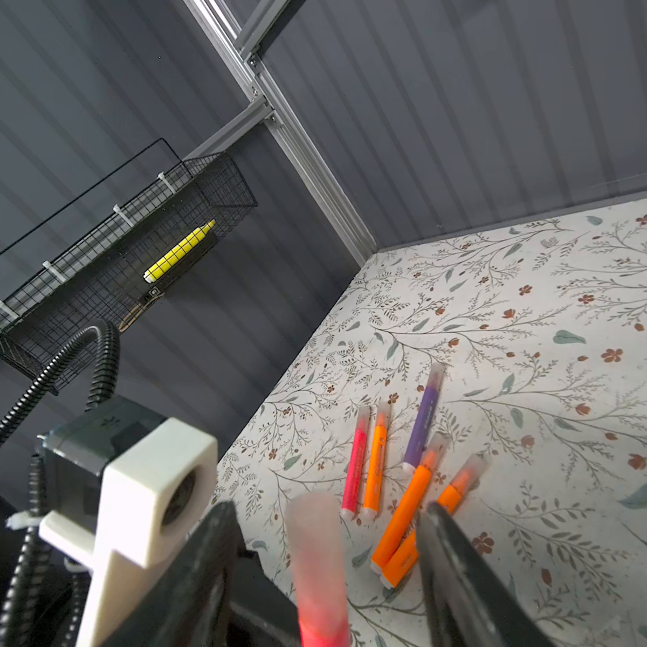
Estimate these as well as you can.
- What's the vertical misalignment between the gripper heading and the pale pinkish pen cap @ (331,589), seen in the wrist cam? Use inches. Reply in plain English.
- Looks like 0.8 inches down.
